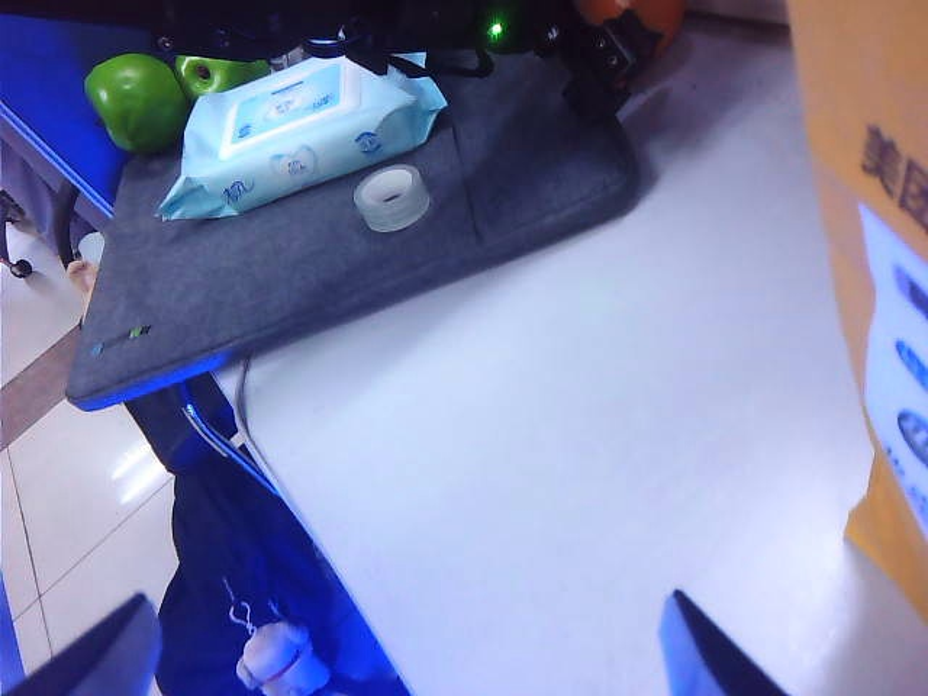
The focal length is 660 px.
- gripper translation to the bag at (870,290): Right 8 centimeters, up 3 centimeters, forward 4 centimeters.
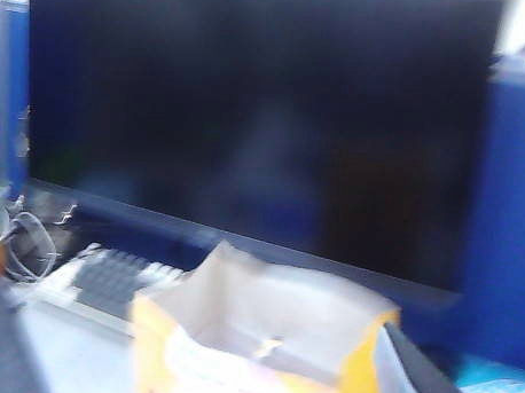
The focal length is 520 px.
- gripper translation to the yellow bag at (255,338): Right 3 centimeters, down 28 centimeters, forward 20 centimeters.
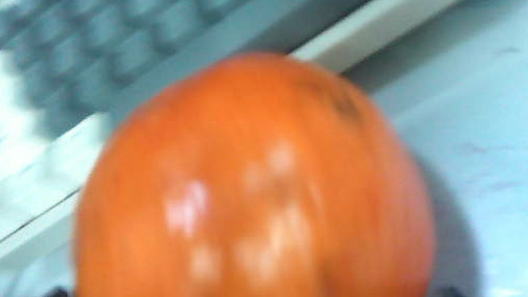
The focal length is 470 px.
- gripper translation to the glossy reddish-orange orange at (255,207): Right 0 centimeters, up 3 centimeters, back 0 centimeters.
